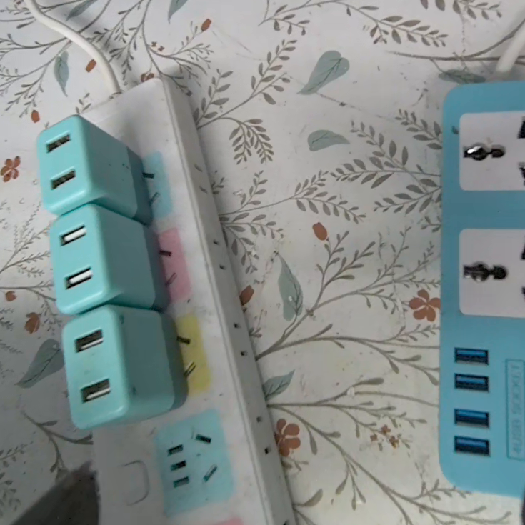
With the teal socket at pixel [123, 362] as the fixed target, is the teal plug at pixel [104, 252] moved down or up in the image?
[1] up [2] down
2

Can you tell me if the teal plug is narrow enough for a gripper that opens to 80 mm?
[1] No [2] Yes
2

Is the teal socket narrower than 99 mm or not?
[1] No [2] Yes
2

